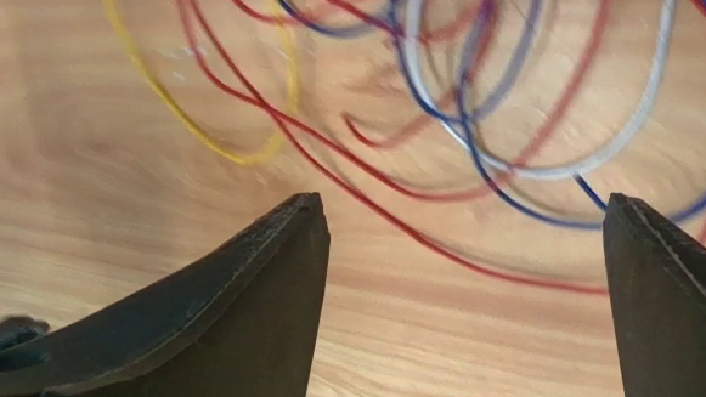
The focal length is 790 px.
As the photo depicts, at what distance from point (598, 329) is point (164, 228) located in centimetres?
17.8

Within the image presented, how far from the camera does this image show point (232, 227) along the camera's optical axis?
31.2 cm

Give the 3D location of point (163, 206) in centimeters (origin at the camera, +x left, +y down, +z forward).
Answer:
(7.4, 0.2, 32.7)

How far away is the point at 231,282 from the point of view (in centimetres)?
10.4

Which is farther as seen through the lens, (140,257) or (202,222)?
(140,257)

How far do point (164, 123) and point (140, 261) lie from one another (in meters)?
0.070

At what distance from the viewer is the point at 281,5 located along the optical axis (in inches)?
10.17

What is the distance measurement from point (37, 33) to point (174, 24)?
7.1cm

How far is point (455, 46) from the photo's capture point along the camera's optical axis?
23.2 cm

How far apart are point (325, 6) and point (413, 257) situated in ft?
0.297

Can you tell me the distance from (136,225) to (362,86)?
0.132 metres

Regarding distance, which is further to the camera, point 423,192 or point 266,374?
point 423,192

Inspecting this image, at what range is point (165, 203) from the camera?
1.067ft

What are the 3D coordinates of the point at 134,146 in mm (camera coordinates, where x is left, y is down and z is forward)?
(84, -21, 321)

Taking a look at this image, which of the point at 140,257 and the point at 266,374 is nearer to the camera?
the point at 266,374

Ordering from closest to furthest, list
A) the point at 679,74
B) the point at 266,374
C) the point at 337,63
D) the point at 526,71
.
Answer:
the point at 266,374
the point at 679,74
the point at 526,71
the point at 337,63

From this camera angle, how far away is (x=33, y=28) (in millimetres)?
323

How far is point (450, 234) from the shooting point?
0.262m

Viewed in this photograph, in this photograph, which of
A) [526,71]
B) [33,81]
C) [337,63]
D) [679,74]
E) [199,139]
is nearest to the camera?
[679,74]

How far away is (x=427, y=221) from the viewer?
0.265 m

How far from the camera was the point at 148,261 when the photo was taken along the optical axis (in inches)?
13.57

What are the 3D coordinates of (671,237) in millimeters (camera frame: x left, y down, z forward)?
(-46, 6, 110)

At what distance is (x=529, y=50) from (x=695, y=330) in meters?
0.149
